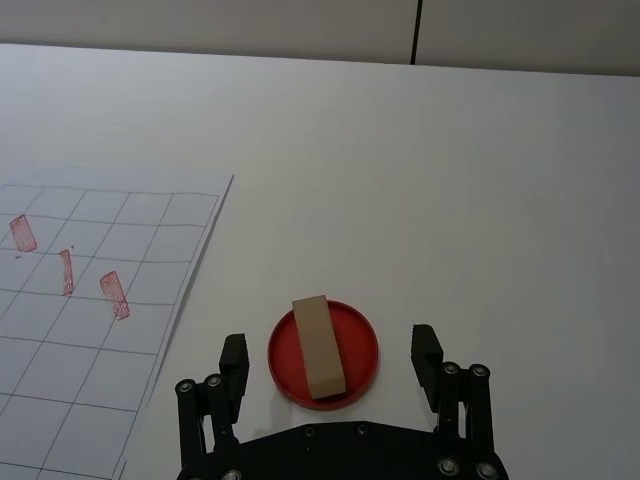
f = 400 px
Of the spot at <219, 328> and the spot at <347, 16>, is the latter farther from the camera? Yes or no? Yes.
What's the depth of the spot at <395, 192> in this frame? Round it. It's about 31 centimeters away.
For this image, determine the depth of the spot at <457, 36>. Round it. Close to 38 centimeters.
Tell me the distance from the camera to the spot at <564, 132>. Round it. Roughly 34 centimeters from the viewpoint.
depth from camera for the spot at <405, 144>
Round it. Roughly 34 centimeters from the viewpoint.
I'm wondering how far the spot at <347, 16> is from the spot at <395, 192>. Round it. Straight line: 20 centimeters.
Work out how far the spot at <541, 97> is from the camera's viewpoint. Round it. Estimated at 36 centimeters.
